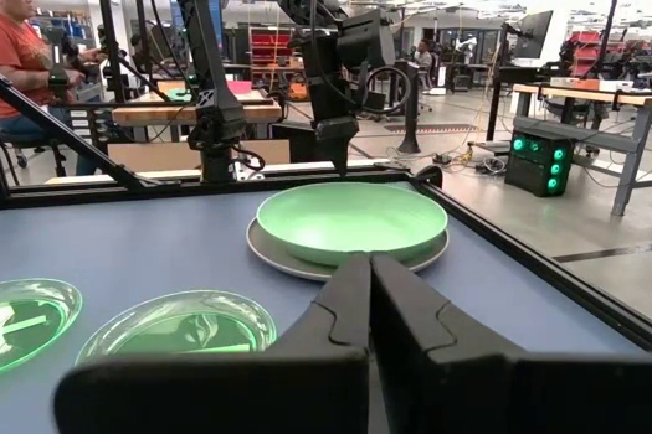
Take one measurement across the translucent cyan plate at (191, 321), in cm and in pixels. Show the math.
Actual span ≈ 15.3 cm
Edges: (100, 329), (271, 317)
Span in the image = √((271 − 100)² + (329 − 317)²) = 171 px
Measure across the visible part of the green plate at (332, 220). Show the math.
Actual span ≈ 23.5 cm
Edges: (260, 223), (446, 223)
Span in the image = 446 − 260 = 186 px
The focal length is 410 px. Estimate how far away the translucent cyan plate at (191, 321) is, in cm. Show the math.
Distance = focal length × actual span ÷ span in the image = 410 × 15.3 ÷ 171 = 36.7 cm
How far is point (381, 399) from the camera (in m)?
0.29
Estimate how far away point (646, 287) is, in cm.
215.9
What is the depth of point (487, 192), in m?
3.60
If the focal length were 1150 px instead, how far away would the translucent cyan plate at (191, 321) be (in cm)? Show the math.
Distance = focal length × actual span ÷ span in the image = 1150 × 15.3 ÷ 171 = 102.9 cm
